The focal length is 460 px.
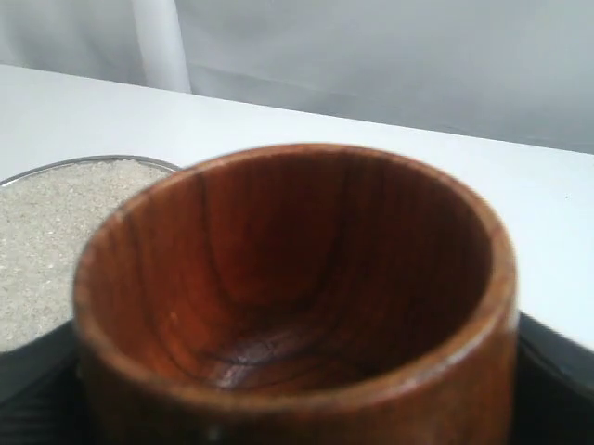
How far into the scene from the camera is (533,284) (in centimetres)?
35.6

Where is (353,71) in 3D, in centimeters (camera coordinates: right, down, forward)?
(8.3, -19.2, 66.8)

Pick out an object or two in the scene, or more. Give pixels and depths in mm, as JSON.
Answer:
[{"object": "cup", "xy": [297, 277], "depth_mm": 123}]

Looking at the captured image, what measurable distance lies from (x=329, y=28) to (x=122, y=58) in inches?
14.11

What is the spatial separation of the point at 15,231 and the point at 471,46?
1.741 feet

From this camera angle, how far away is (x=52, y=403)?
0.074 metres

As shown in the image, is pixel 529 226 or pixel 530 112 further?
pixel 530 112

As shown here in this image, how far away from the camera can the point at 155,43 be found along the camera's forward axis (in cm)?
68.6

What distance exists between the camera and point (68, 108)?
646mm

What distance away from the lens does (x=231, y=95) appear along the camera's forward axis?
0.806 meters

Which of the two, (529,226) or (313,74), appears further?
(313,74)

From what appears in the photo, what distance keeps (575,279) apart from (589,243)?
4.8 centimetres

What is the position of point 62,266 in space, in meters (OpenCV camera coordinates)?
(-0.175, 0.047, 0.345)

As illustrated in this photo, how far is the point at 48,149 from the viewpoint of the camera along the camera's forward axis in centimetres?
55.8

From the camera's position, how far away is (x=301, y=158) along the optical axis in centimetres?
11.1

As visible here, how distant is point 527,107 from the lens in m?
0.574

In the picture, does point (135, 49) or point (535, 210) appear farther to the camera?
point (135, 49)

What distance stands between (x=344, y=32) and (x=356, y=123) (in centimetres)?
16.1
